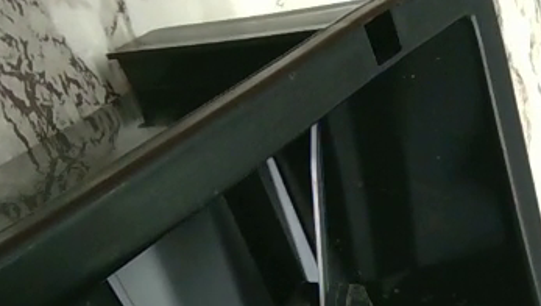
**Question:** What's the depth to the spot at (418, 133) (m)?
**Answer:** 0.150

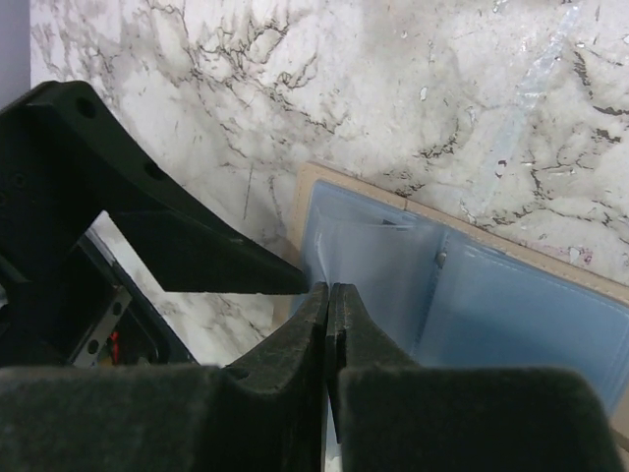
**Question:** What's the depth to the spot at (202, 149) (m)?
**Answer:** 0.263

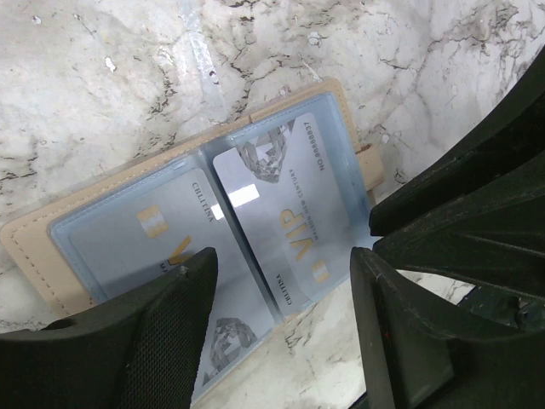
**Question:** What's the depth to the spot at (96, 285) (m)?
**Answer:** 0.139

